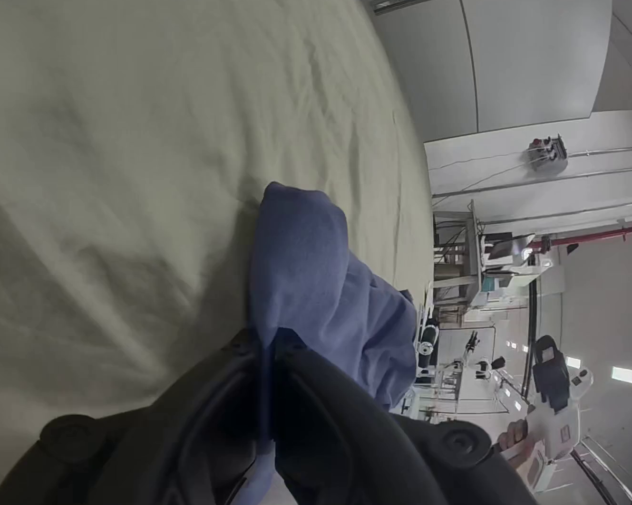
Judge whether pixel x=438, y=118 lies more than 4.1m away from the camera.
no

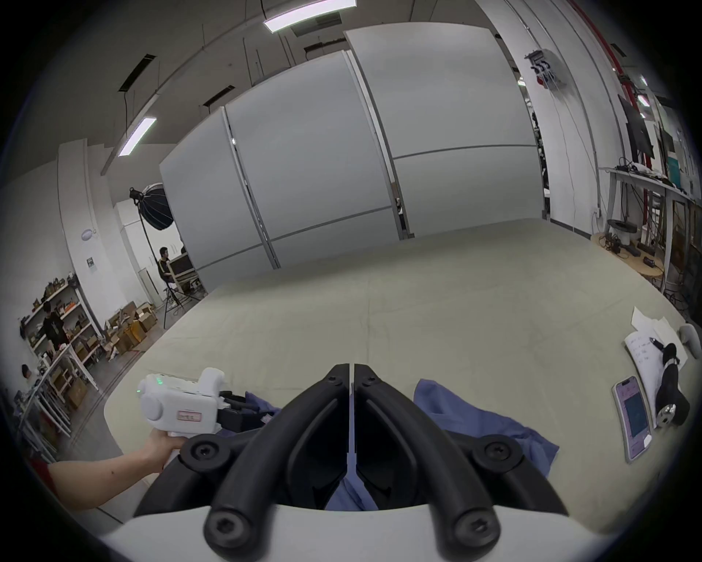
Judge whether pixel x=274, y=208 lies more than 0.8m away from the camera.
yes

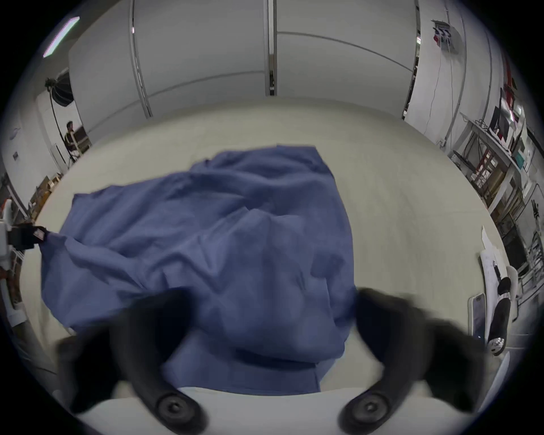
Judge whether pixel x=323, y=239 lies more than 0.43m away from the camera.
no

